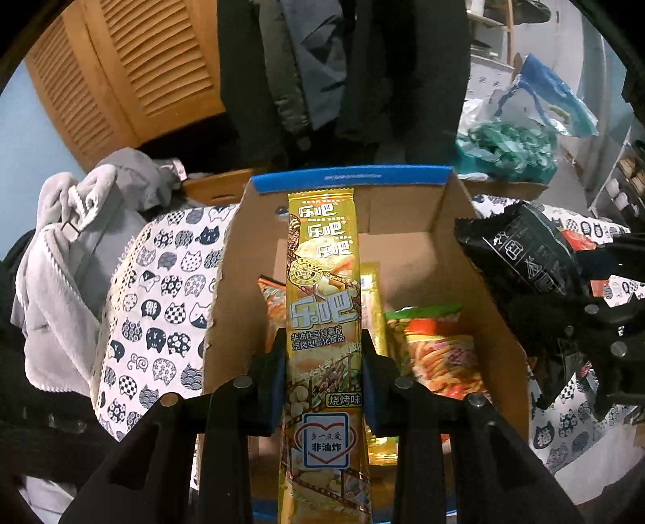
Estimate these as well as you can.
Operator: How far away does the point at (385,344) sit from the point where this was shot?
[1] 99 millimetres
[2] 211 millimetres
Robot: [2]
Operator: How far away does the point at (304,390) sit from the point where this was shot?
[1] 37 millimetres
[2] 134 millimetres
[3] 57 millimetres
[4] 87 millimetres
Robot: [4]
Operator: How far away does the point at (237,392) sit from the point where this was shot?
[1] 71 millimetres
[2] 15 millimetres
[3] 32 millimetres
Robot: [1]
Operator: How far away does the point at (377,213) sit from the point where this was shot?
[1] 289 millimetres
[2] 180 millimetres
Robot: [1]
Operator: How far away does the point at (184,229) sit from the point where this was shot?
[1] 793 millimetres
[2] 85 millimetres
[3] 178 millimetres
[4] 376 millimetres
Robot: [4]
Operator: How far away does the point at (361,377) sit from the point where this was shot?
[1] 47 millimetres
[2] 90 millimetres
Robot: [2]
